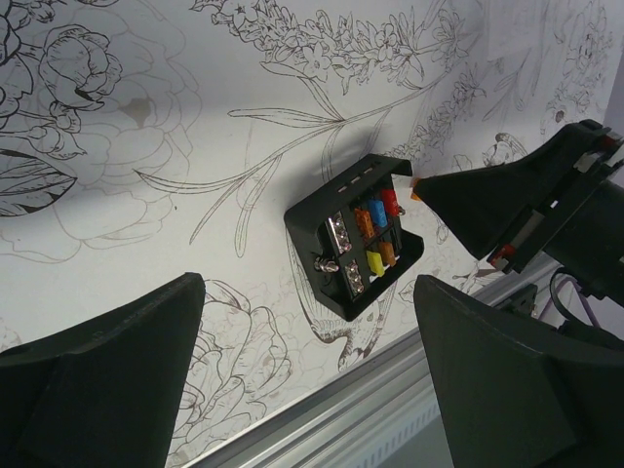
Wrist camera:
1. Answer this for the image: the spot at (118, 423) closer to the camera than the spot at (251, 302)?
Yes
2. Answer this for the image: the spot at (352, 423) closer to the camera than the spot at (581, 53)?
Yes
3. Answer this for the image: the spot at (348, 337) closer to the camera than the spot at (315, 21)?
No
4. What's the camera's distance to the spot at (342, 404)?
347 millimetres
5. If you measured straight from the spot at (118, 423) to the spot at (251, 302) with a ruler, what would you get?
163 millimetres
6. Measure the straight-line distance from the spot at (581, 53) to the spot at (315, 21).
403 millimetres
